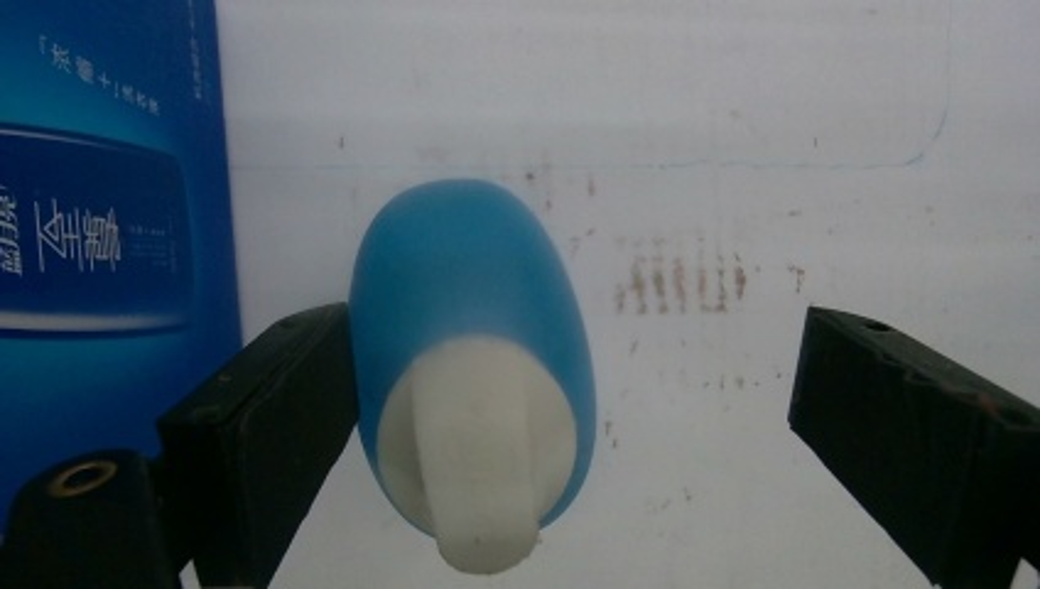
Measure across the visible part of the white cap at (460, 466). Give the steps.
Real size ≈ 3.3 cm
Edges: (408, 516), (553, 379)
Size in the image = sqrt((553 - 408)^2 + (516 - 379)^2) = 199 px
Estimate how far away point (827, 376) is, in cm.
8.8
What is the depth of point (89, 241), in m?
0.158
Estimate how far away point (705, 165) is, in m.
0.279
